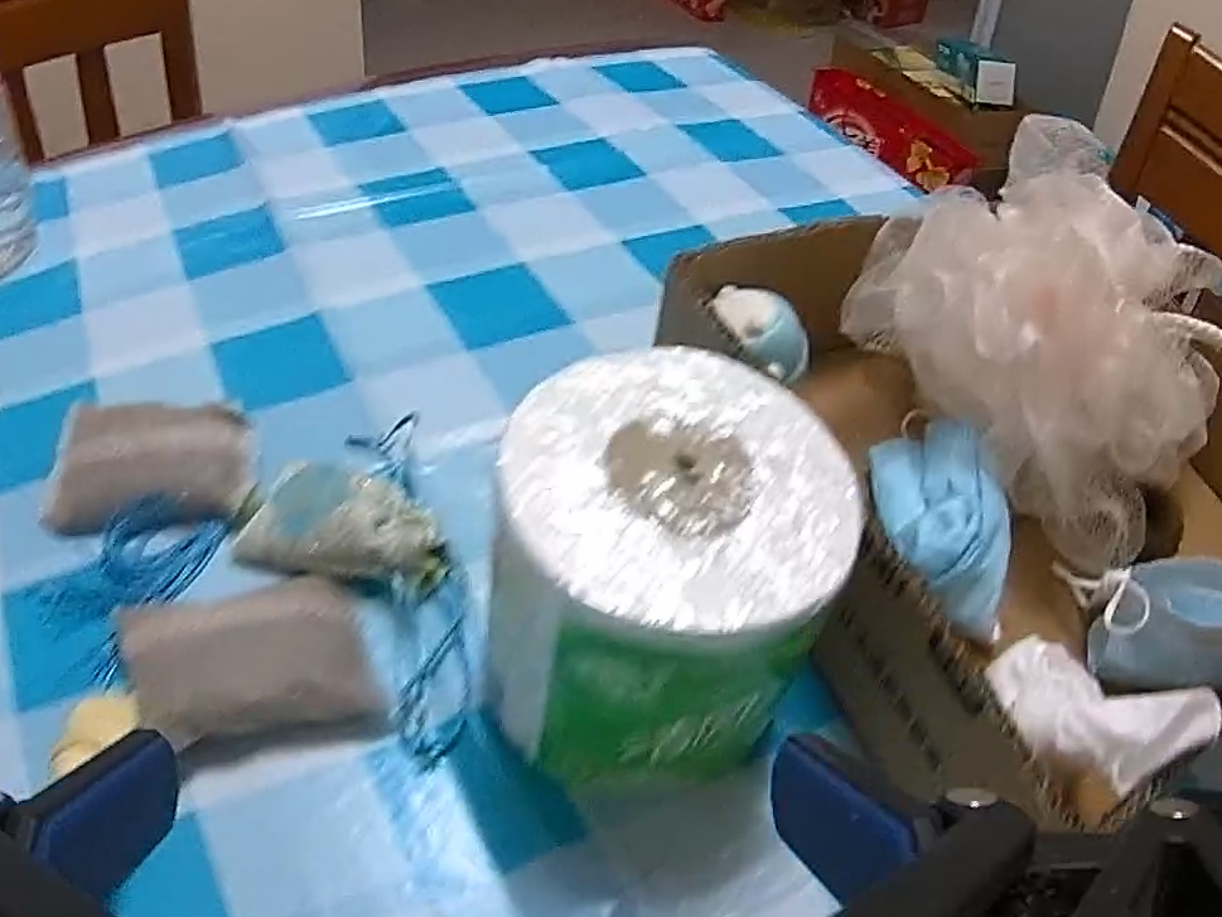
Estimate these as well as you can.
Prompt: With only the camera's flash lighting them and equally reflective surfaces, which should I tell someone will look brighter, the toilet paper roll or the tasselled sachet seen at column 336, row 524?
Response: the toilet paper roll

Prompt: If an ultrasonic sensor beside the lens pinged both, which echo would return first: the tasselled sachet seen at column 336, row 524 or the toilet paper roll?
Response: the toilet paper roll

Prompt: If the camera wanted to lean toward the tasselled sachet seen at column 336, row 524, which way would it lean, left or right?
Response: left

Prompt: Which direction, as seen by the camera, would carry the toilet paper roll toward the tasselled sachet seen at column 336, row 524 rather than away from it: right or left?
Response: left

